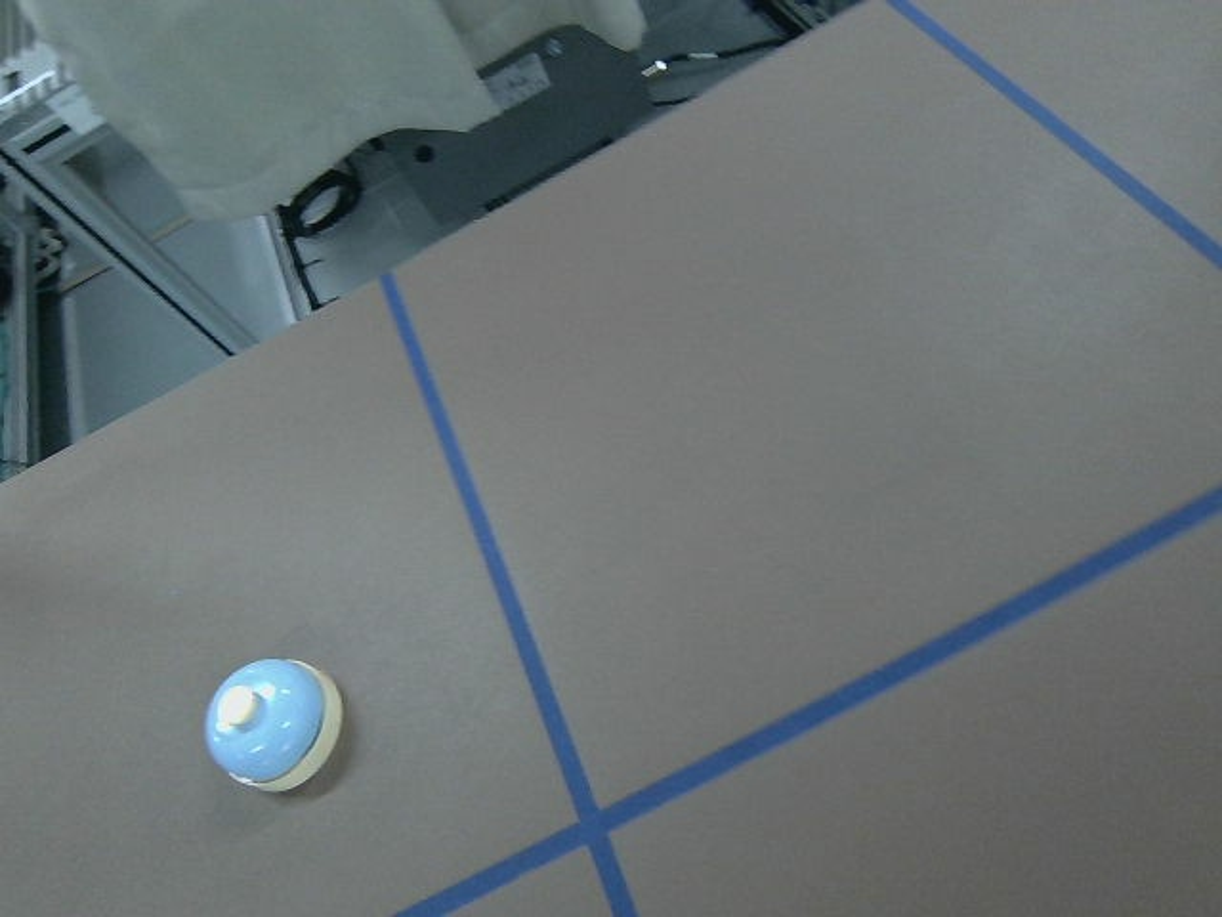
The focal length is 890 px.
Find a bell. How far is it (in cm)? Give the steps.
Pixel: (273, 725)
Edge pixels: (205, 726), (342, 726)
Size in the image = 342 - 205 = 137 px
Real size ~ 6.4 cm
Depth = focal length * real size / size in the image = 890 * 6.4 / 137 = 41.6 cm
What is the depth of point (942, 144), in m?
0.554
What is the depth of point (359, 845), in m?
0.411
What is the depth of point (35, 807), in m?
0.485
